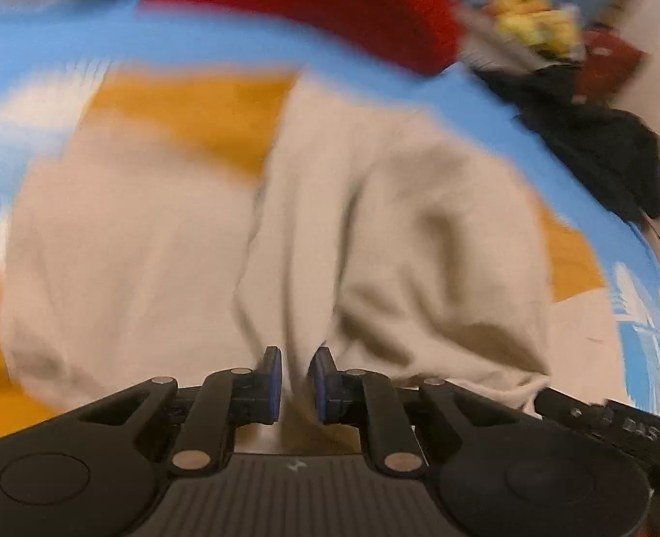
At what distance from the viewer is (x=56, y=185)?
6.64 inches

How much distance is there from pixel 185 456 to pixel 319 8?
62.2cm

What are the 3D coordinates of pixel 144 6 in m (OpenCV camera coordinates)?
(-0.301, -0.443, 0.424)

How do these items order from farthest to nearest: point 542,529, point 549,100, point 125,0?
point 549,100 → point 125,0 → point 542,529

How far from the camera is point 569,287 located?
1.112 ft

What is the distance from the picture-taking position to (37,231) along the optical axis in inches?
5.83

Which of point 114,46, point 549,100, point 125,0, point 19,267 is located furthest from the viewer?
point 549,100

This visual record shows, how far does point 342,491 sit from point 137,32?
551 millimetres

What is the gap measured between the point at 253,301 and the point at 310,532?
0.136m

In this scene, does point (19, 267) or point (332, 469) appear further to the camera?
point (19, 267)

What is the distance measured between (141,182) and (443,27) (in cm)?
57.1

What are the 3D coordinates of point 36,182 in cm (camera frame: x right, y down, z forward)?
(-18.1, -5.4, 16.3)

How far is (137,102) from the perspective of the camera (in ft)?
0.800

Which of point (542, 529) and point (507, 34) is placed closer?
point (542, 529)

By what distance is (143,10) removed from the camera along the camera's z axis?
0.420m

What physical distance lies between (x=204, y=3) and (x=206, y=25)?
0.069m

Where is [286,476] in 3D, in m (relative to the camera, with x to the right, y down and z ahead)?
(-0.007, 0.037, 0.056)

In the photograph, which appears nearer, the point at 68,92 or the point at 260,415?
the point at 260,415

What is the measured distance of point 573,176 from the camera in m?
0.702

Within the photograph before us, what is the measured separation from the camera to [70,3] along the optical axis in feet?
1.163

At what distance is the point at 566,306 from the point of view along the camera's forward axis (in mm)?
322

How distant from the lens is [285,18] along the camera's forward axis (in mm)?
492

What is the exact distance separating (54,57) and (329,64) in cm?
38.7
